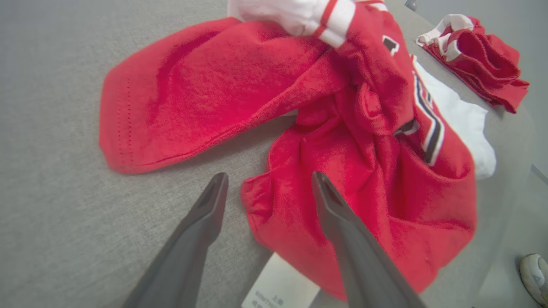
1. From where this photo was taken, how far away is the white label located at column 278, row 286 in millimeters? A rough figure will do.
119
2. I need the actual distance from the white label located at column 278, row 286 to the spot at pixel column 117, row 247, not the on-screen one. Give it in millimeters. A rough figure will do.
87
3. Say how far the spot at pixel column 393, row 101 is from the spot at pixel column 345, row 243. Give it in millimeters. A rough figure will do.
87
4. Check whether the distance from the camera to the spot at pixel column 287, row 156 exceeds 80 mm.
Yes
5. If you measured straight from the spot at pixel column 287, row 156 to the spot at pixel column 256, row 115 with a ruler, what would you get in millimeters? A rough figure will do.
39
